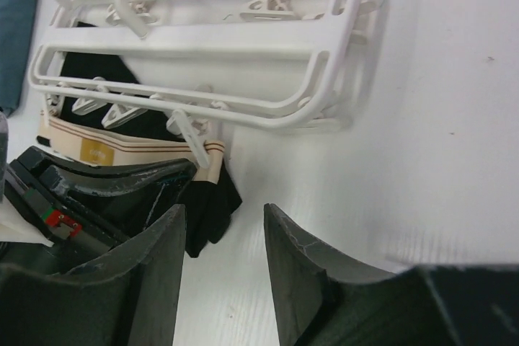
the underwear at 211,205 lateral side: Left
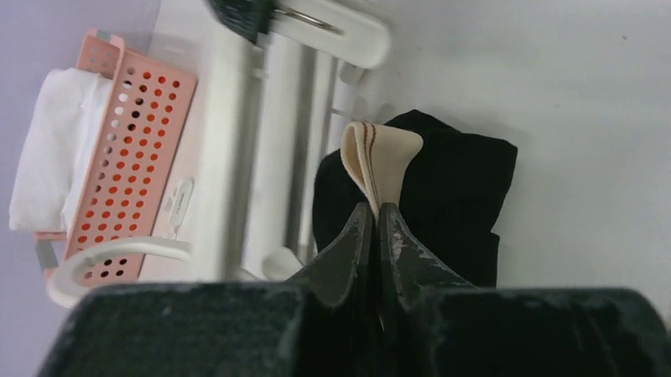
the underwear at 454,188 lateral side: Right
